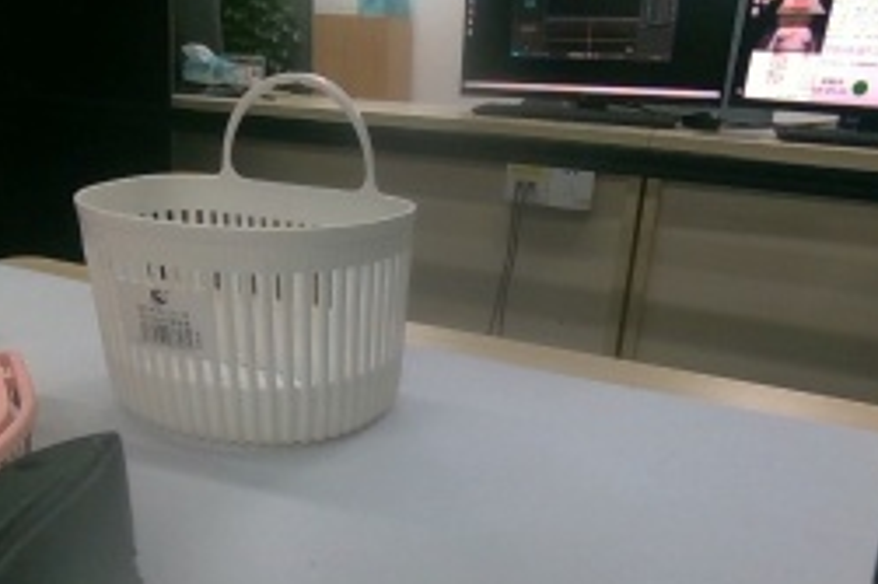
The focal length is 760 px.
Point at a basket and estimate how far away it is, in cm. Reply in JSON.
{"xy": [250, 274], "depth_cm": 30.4}
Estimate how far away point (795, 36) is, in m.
1.513
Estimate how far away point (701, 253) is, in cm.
144.8
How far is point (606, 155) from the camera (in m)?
1.394
